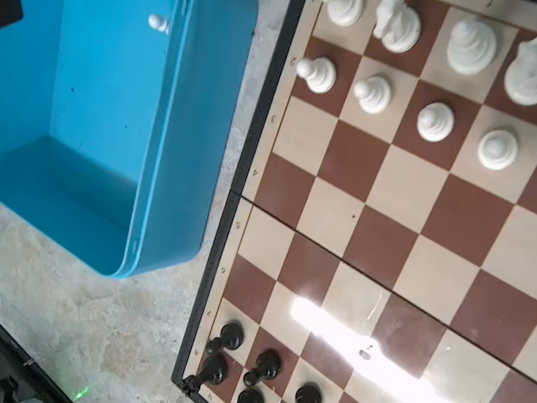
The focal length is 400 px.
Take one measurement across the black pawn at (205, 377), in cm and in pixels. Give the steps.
Actual size ≈ 2.9 cm
Edge pixels: (189, 393), (225, 359)
Size in pixels = √((225 − 189)² + (393 − 359)²) = 50 px
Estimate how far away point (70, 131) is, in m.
0.336
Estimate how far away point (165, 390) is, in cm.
32.0
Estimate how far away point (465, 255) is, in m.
0.189
